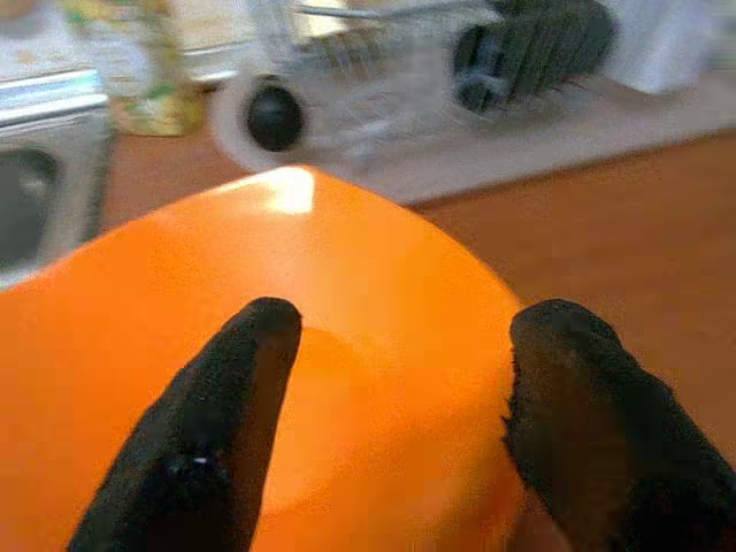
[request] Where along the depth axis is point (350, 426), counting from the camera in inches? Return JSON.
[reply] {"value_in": 7.5}
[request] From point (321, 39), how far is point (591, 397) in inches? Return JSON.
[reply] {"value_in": 16.5}
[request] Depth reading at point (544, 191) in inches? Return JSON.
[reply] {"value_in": 12.7}
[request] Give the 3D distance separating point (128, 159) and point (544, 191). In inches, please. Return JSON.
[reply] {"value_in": 13.6}
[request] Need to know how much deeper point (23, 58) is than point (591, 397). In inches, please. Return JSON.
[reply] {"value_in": 15.8}
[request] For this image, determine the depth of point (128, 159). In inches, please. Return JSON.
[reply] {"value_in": 15.9}
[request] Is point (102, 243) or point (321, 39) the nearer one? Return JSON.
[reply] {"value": "point (102, 243)"}
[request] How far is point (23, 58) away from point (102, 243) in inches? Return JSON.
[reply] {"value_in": 15.8}
